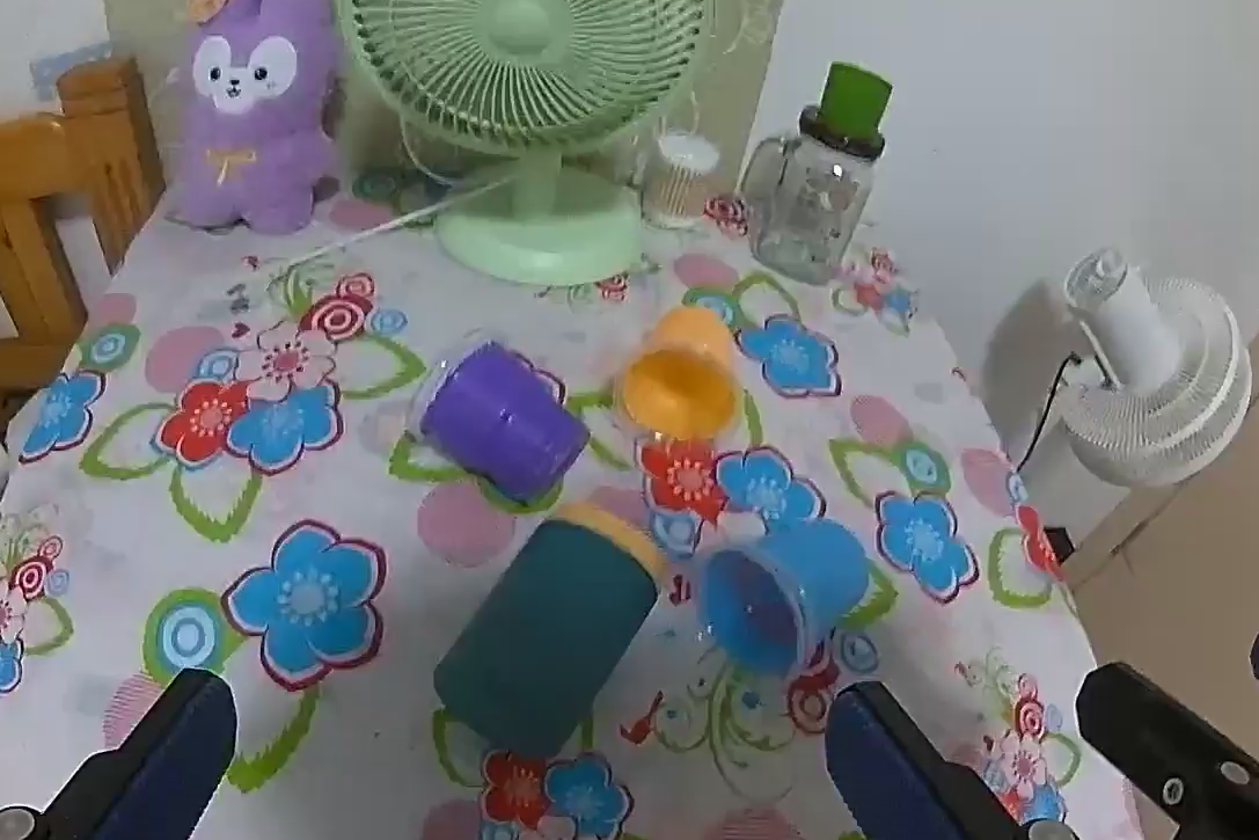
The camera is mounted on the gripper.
**Question:** To crop the purple cup out of this picture while leaving the green lid in, which edge, right or left, should the crop come from?
A) right
B) left
**Answer:** B) left

**Question:** Turn this picture through a half turn: is the green lid then on the left or right of it?
A) left
B) right
**Answer:** A) left

**Question:** Which way in the image should the purple cup be dragged so it ends up nearer the purple plush, left or right?
A) left
B) right
**Answer:** A) left

**Question:** Right or left: which direction should I push the purple plush to widen its gap from the photo's centre line?
A) left
B) right
**Answer:** A) left

**Question:** If y grows downward from the top of the photo, does the purple cup have a smaller y than the purple plush?
A) yes
B) no
**Answer:** B) no

